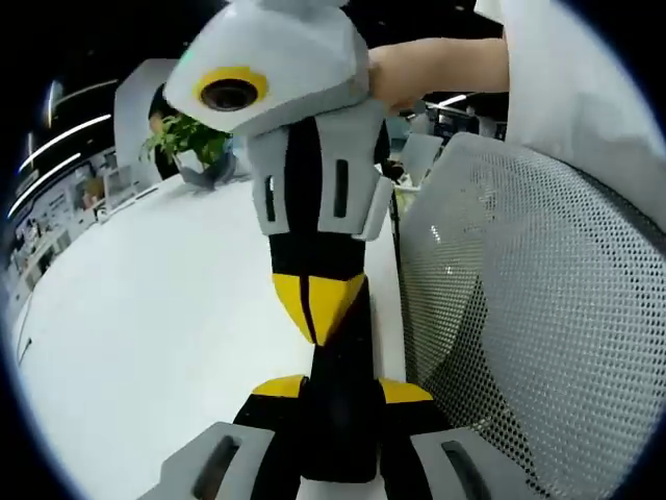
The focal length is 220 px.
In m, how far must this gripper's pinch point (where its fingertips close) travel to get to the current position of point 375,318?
0.054

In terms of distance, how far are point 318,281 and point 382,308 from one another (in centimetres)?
8.5

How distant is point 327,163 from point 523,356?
16.6 cm

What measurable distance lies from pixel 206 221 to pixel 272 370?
31.0 cm

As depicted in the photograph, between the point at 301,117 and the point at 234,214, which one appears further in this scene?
the point at 234,214

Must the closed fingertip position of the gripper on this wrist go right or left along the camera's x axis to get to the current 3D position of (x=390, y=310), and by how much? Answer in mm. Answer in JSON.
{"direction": "right", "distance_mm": 40}

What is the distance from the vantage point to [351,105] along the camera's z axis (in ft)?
0.243

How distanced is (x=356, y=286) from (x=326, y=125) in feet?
0.264

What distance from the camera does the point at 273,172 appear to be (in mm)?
104

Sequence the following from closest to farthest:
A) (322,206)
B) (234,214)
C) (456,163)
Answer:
(322,206) → (456,163) → (234,214)

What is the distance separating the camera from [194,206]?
1.286ft

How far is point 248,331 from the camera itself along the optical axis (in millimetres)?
154

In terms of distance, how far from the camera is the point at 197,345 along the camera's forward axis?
138 mm

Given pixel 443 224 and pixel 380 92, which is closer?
pixel 380 92

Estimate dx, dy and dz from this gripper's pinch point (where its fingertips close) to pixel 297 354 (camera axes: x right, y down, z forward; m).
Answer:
(-0.031, 0.008, 0.018)

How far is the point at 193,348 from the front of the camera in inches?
5.29

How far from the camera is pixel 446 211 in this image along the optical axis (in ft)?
0.708

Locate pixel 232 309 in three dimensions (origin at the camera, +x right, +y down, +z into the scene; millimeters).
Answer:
(-97, 34, 171)

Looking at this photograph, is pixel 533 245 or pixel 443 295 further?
pixel 443 295

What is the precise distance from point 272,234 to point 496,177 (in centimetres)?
19.7

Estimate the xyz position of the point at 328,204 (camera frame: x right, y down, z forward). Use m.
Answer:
(-0.008, -0.030, 0.098)

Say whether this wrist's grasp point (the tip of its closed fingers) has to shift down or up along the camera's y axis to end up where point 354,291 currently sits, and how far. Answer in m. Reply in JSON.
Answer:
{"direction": "up", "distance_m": 0.040}

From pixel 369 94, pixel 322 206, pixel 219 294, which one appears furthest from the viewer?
pixel 219 294

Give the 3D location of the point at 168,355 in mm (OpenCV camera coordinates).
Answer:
(-142, 69, 124)

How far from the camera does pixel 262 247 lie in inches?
9.93

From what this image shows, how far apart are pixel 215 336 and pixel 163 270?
0.502ft

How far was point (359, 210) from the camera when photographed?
0.093 metres
